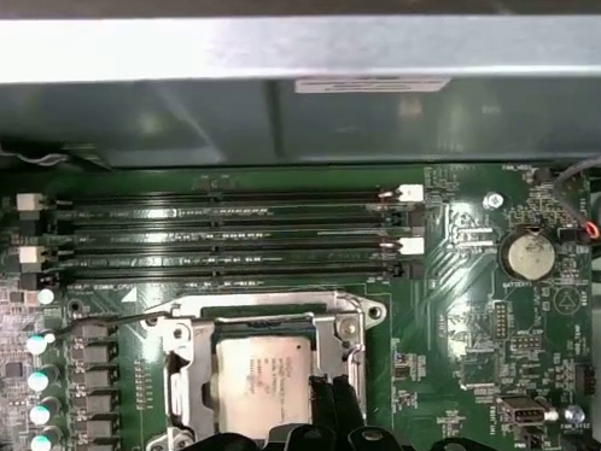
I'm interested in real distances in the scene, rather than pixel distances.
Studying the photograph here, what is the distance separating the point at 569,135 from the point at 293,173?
10.3 centimetres

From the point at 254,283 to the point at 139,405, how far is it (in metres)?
0.073

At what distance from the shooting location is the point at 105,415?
0.658 ft

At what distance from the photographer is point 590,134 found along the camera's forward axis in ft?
0.515

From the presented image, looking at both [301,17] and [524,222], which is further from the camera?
[524,222]

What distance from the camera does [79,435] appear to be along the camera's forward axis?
0.666 ft

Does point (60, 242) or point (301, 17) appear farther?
point (60, 242)

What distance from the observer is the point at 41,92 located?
11.0cm

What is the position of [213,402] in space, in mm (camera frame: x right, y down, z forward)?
(-36, 74, 197)

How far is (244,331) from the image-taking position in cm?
19.9

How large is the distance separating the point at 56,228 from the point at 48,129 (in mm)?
58

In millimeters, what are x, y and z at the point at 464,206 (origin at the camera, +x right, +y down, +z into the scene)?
(71, -8, 207)

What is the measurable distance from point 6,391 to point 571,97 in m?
0.234

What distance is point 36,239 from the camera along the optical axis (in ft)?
0.618

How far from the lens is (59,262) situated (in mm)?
197

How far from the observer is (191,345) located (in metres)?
0.199

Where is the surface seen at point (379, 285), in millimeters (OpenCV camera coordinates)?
(34, 26, 206)

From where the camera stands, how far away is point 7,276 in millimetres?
203

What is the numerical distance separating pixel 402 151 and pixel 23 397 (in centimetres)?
18.9
